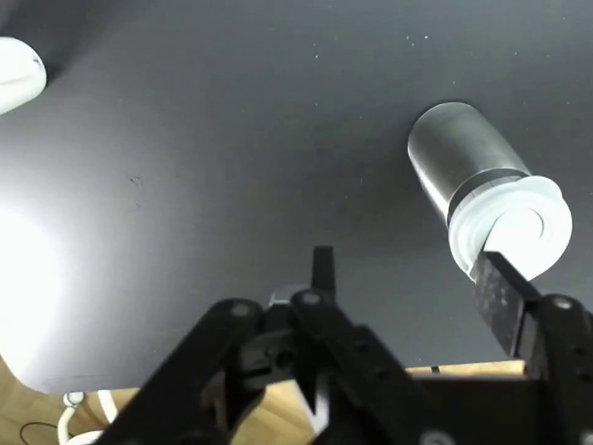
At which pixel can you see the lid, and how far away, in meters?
(517, 225), 0.318 meters

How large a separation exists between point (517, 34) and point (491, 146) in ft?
0.597

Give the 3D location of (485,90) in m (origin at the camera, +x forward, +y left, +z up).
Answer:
(0.508, -0.217, 0.152)

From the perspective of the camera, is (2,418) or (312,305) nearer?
(312,305)

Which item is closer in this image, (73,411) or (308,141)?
(308,141)

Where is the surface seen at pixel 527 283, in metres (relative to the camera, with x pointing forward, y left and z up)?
(0.134, -0.071, -0.019)

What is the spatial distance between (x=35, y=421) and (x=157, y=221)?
5.985 ft

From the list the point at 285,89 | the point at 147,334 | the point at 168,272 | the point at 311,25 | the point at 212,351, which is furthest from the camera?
the point at 147,334

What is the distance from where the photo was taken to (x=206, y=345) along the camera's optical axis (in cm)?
10.3

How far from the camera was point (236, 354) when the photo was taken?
0.338 feet

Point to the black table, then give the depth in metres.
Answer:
[237, 154], 0.573 metres

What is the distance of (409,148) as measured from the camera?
53.2cm

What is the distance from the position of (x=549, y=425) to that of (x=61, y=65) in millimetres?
603

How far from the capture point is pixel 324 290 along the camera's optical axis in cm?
13.3

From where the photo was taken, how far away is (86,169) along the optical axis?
603 mm

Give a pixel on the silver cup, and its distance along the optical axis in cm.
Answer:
(461, 146), 39.9 cm

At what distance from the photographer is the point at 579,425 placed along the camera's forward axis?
0.228 ft

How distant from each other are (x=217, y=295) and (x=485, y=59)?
47.4cm

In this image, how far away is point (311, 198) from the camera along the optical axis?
1.938 ft

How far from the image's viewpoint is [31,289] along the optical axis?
2.303 ft
